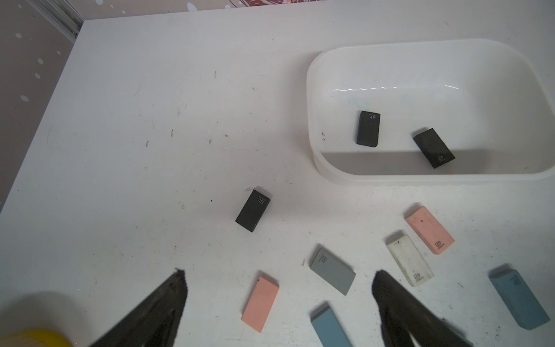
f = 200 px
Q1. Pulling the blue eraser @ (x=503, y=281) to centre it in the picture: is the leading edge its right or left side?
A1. Left

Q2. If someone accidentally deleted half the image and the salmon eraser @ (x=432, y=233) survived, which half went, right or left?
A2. Left

